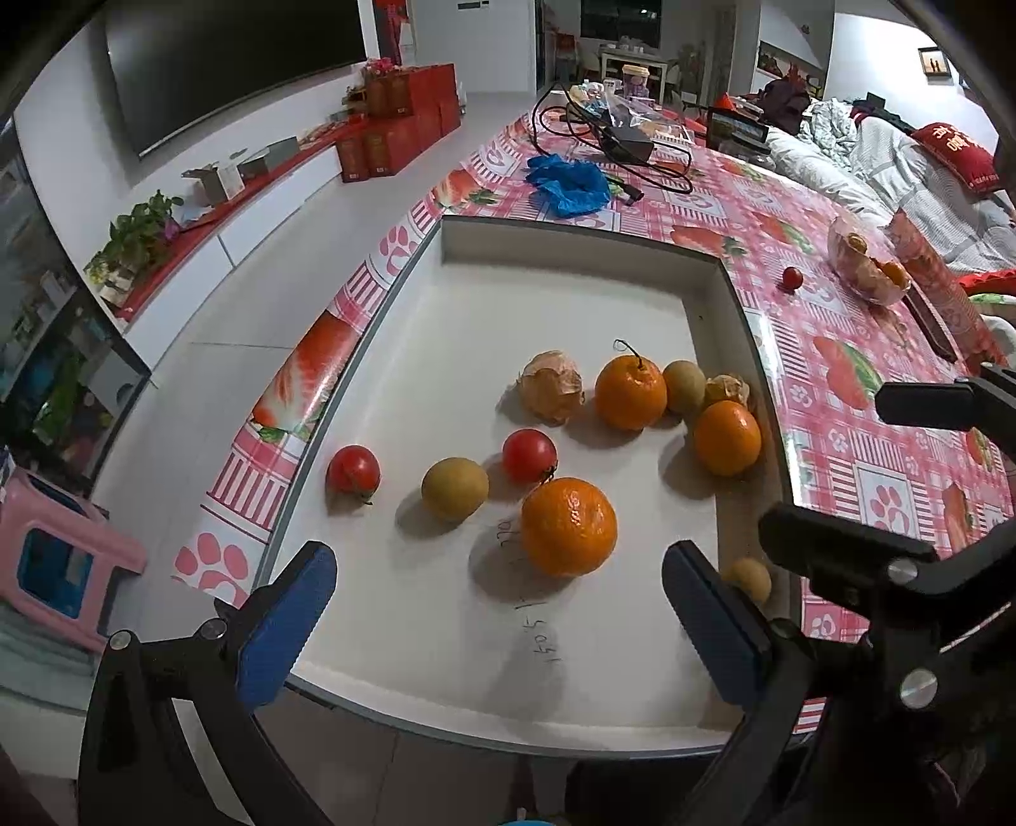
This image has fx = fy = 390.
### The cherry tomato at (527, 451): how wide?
23 mm.

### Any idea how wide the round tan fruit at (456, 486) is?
27 mm.

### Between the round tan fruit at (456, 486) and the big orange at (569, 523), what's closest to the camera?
The big orange.

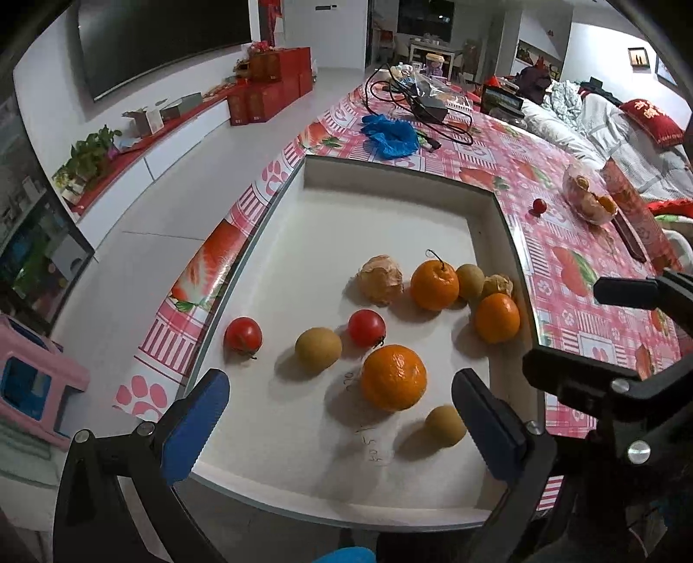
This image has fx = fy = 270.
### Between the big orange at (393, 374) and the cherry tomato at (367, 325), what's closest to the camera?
The big orange.

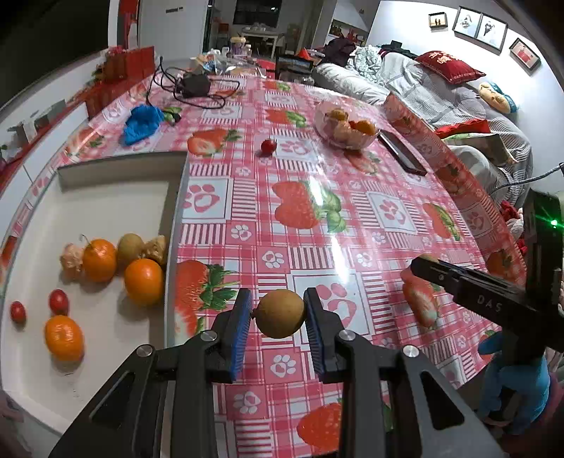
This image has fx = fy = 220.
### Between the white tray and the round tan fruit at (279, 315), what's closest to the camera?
The round tan fruit.

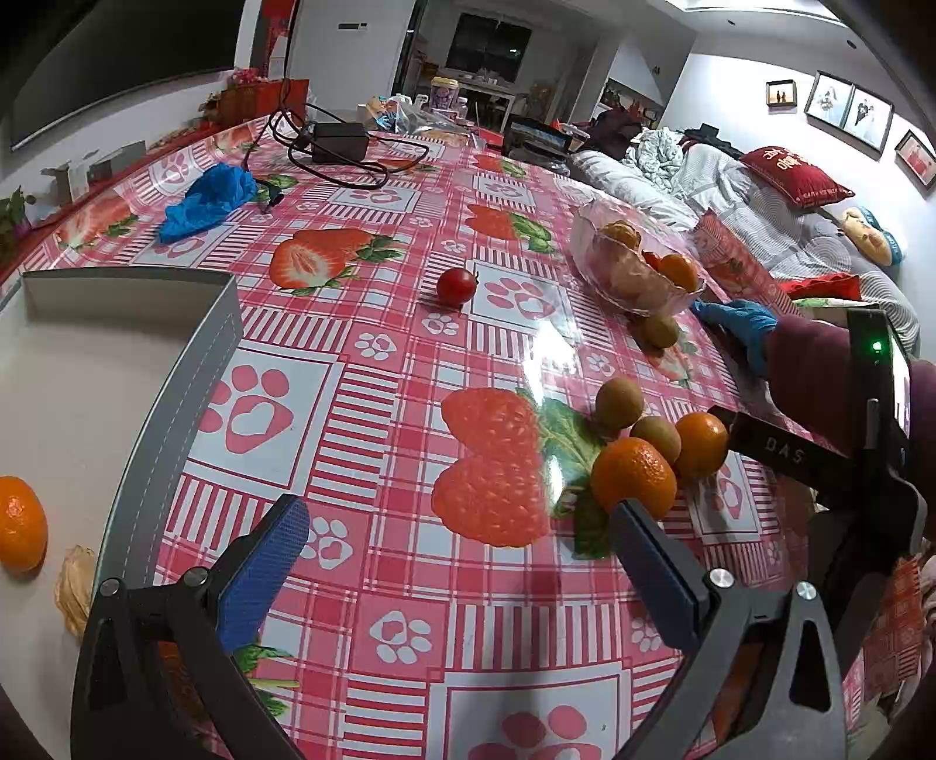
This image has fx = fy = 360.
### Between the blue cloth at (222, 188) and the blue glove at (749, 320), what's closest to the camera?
The blue cloth.

